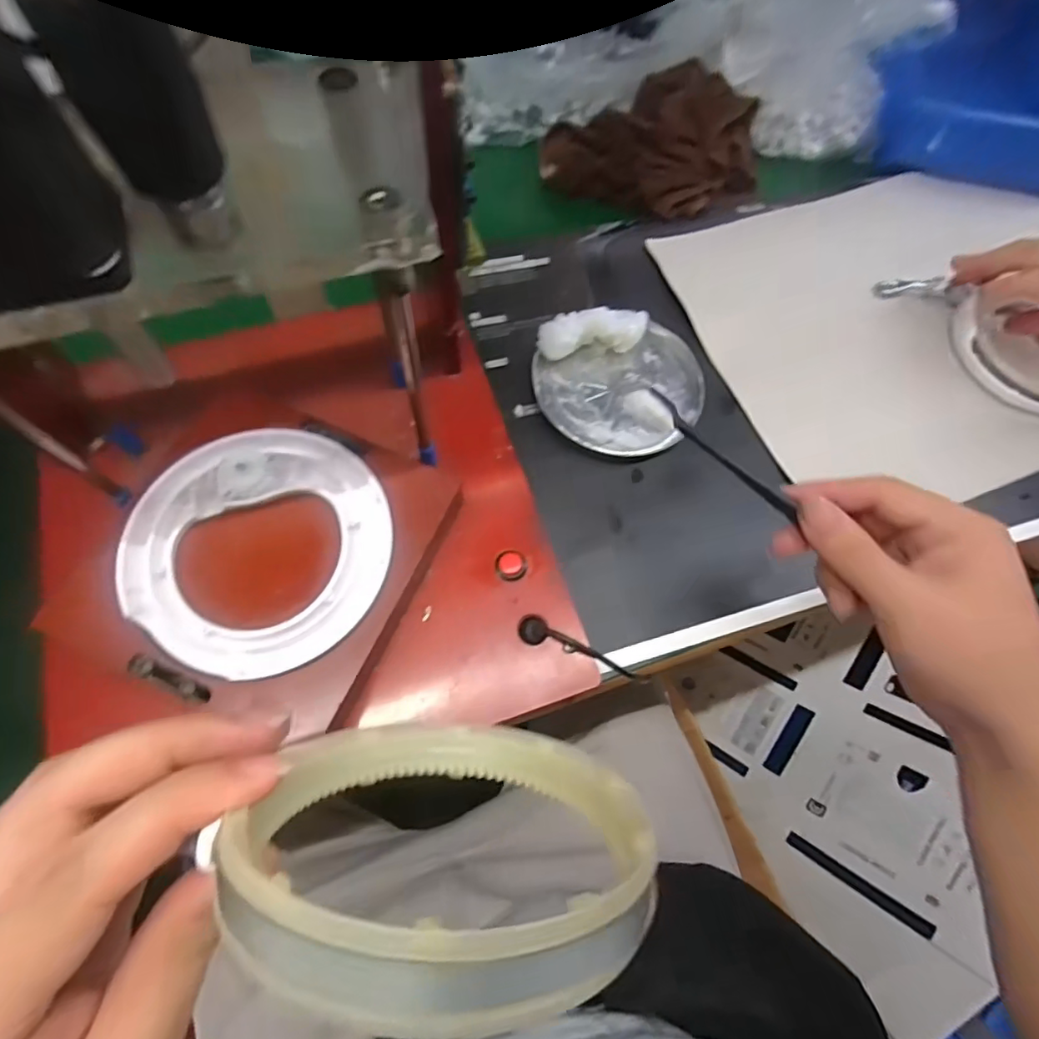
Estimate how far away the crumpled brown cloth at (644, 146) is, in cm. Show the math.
Edges: (544, 183), (759, 104)
Actual size ≈ 20.7 cm
Apparent size = √((759 - 544)² + (183 - 104)²) = 229 px
Focal length ≈ 560 px
Distance = focal length × actual size / apparent size = 560 × 20.7 / 229 = 50.6 cm
